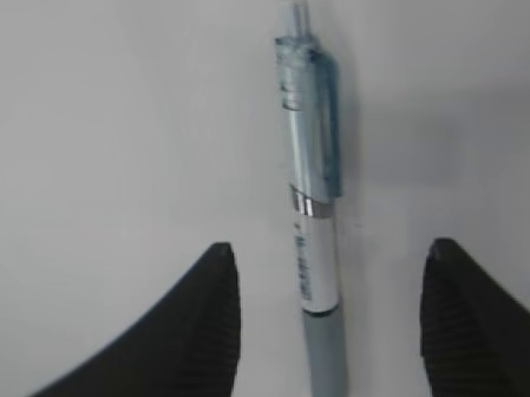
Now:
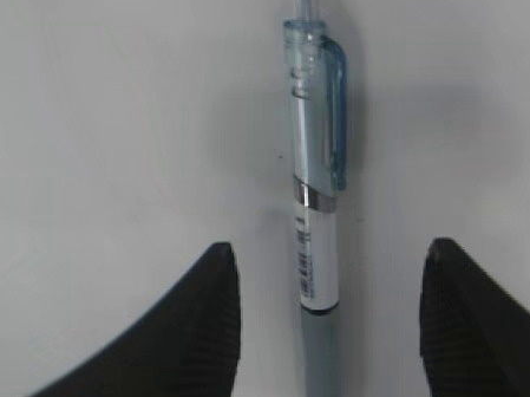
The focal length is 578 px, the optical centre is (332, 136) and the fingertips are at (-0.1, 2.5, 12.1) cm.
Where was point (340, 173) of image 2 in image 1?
[334, 181]
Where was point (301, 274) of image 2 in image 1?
[300, 278]
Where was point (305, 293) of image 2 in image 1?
[304, 296]
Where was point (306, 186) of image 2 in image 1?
[300, 193]
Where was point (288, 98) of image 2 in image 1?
[280, 110]
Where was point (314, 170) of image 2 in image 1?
[308, 178]
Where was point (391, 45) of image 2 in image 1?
[380, 57]
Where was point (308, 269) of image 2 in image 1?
[305, 273]
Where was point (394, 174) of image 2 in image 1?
[390, 182]
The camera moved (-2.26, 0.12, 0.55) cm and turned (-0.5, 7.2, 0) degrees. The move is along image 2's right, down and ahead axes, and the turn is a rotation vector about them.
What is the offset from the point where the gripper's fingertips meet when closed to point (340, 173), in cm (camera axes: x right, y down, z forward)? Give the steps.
Match in image 1: (334, 181)
Lens distortion: small
Without the rotation = (334, 181) rotated by (0.5, -7.2, 0) degrees = (261, 176)
Parallax in x = 261 − 340 = -79 px
Pixels from centre = 261 − 332 = -71 px
Depth = (focal length × move right − pixels from centre × move ahead) / parallax = (578 × (-2.26) − (-71) × 0.55) / (-79) = (-1306.28 − (-39.05)) / (-79) = -1267.23 / (-79) = 16.0 cm
Right of the camera = (x − centre x) × depth / focal length = (340 − 332) × 16.0 / 578 = 0.2 cm
Down from the camera = (y − centre y) × depth / focal length = (173 − 136) × 16.0 / 578 = 1.0 cm
From the fingertips = (right, down, depth) − fingertips = (0.2, 1.0, 16.0) − (-0.1, 2.5, 12.1) = (0.3, -1.5, 3.9) cm
Between the fingers? no
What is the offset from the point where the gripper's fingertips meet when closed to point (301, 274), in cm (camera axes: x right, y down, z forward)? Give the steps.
Match in image 1: (300, 278)
Lens distortion: small
Without the rotation = (300, 278) rotated by (0.5, -7.2, 0) degrees = (226, 275)
Parallax in x = 226 − 301 = -75 px
Pixels from centre = 226 − 332 = -106 px
Depth = (focal length × move right − pixels from centre × move ahead) / parallax = (578 × (-2.26) − (-106) × 0.55) / (-75) = (-1306.28 − (-58.3)) / (-75) = -1247.98 / (-75) = 16.6 cm
Right of the camera = (x − centre x) × depth / focal length = (301 − 332) × 16.6 / 578 = -0.9 cm
Down from the camera = (y − centre y) × depth / focal length = (274 − 136) × 16.6 / 578 = 4.0 cm
From the fingertips = (right, down, depth) − fingertips = (-0.9, 4.0, 16.6) − (-0.1, 2.5, 12.1) = (-0.8, 1.5, 4.5) cm
Between the fingers? no
